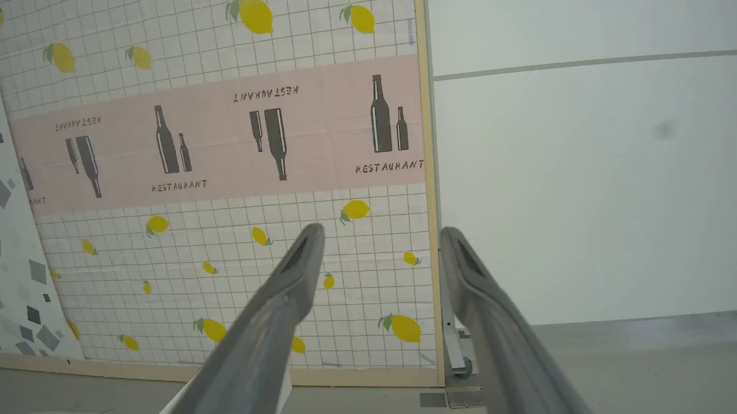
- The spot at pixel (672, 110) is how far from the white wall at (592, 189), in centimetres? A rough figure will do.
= 30
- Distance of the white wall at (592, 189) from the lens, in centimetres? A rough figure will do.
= 88
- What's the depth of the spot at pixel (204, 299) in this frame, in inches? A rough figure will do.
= 36
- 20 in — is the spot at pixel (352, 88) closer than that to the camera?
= nope
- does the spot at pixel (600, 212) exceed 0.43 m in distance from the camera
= yep
